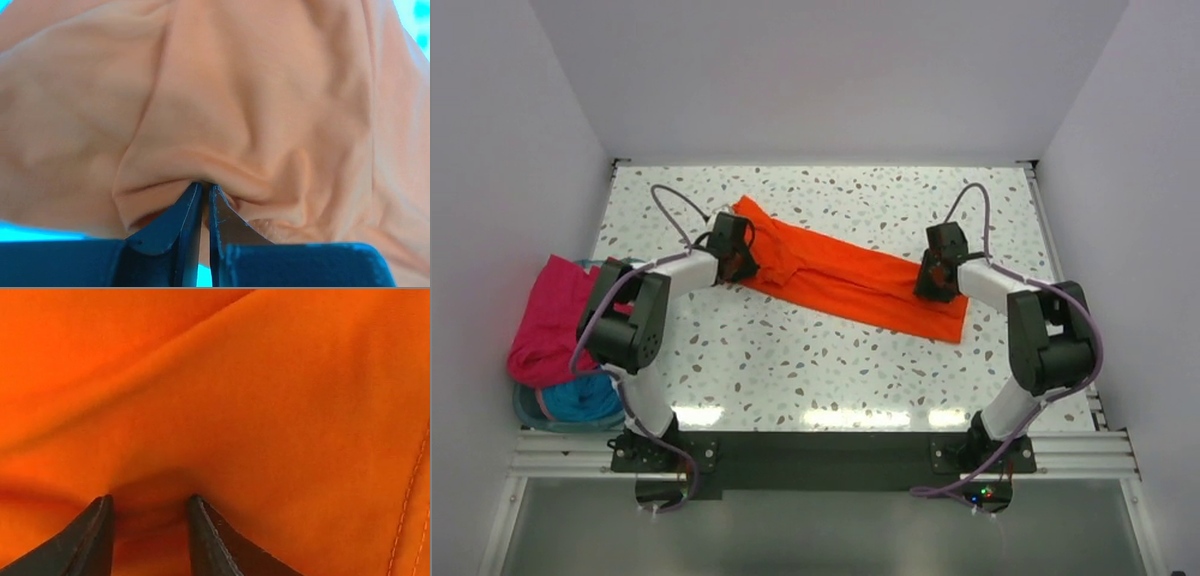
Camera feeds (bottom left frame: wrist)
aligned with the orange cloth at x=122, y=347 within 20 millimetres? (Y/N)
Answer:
N
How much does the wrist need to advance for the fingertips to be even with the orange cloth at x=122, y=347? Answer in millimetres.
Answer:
30 millimetres
